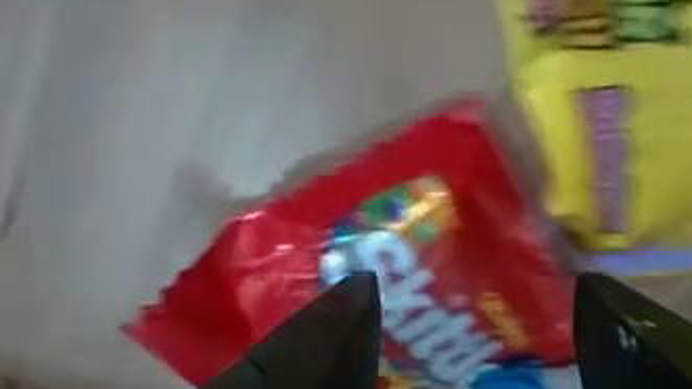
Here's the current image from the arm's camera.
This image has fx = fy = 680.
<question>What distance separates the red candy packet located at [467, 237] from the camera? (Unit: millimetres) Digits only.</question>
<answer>114</answer>
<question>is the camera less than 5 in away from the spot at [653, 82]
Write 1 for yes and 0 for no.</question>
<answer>1</answer>
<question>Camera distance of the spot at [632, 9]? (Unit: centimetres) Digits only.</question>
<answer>8.0</answer>
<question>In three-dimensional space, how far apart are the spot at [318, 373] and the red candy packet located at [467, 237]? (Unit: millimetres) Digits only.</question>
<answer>50</answer>
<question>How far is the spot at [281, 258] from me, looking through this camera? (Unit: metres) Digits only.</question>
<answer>0.120</answer>
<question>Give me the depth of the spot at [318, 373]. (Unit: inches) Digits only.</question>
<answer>2.8</answer>
